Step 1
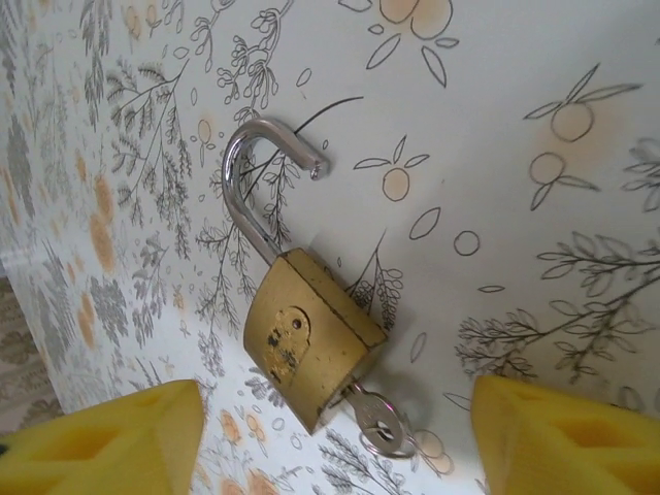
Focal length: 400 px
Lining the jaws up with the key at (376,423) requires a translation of 1 centimeter right and 2 centimeters down.
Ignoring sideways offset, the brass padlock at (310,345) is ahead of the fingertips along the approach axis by 2 centimeters.
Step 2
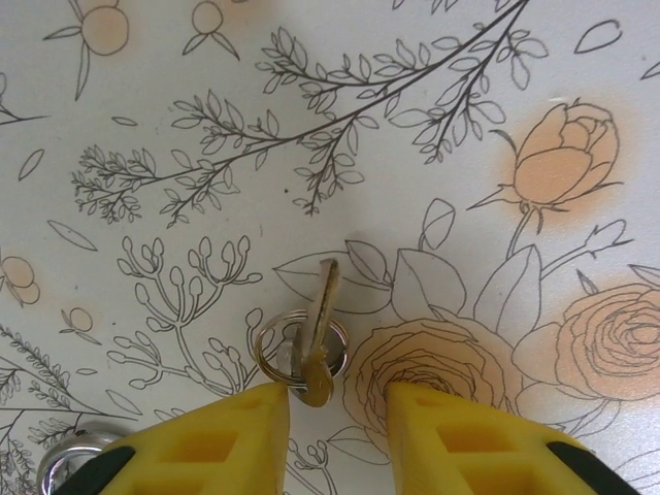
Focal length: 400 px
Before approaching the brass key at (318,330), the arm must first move 0 centimeters left and 2 centimeters up.
